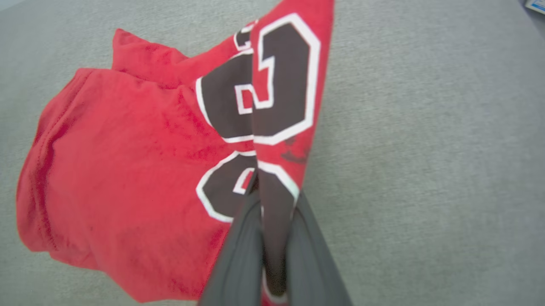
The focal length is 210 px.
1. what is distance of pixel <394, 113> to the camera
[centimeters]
Its depth is about 16 cm.
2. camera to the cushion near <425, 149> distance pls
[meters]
I'd estimate 0.15 m.
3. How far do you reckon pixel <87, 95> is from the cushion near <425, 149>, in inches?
Roughly 10 in.
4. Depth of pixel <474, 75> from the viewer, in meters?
Looks like 0.15 m.
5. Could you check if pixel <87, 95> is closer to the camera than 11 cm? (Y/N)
N
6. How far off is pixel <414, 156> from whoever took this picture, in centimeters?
Estimated at 15 cm.
